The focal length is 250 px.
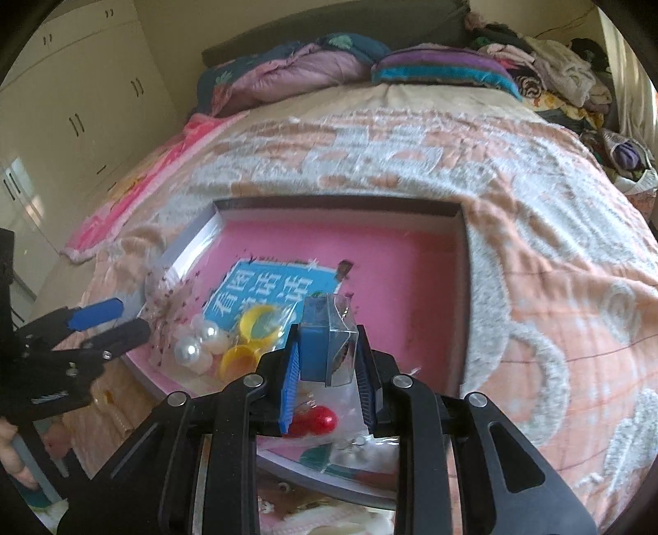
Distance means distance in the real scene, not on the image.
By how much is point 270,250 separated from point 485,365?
0.227 metres

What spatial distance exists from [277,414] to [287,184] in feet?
1.067

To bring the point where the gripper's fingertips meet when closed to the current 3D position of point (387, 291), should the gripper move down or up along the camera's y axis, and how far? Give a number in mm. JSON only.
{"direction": "up", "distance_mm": 20}

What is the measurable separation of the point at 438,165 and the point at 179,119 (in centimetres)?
298.2

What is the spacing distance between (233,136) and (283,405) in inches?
33.01

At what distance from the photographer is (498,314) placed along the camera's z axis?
156 millimetres

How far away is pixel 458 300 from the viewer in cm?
16.4

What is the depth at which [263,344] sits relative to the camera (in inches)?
6.92

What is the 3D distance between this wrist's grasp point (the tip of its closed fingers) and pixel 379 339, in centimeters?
5.8

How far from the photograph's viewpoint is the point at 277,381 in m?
0.076

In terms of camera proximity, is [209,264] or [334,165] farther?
[334,165]

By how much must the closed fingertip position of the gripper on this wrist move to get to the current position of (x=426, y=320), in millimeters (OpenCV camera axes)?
(71, 0, 43)

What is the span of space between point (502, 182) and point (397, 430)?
32.5cm

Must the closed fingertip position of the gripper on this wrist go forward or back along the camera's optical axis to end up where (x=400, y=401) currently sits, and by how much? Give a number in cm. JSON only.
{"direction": "back", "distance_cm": 6.1}

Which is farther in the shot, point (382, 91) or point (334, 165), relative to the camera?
point (382, 91)

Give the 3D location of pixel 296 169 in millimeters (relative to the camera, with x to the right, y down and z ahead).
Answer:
(-50, -163, 386)

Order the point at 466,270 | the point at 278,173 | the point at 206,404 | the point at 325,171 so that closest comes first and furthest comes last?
1. the point at 206,404
2. the point at 466,270
3. the point at 325,171
4. the point at 278,173

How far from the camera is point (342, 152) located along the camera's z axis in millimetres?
394

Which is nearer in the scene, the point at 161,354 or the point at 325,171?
the point at 161,354

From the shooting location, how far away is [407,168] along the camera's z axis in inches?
12.56

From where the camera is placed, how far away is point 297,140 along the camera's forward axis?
18.15 inches

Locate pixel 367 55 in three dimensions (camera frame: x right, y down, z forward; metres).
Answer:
(0.186, -0.972, 0.825)

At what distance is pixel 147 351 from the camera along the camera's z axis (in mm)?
202

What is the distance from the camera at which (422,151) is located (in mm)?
348

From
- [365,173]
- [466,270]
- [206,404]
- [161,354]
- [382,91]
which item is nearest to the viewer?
[206,404]

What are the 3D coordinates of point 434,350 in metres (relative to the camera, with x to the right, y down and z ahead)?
(0.073, 0.054, 0.155)

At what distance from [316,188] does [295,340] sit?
0.834ft
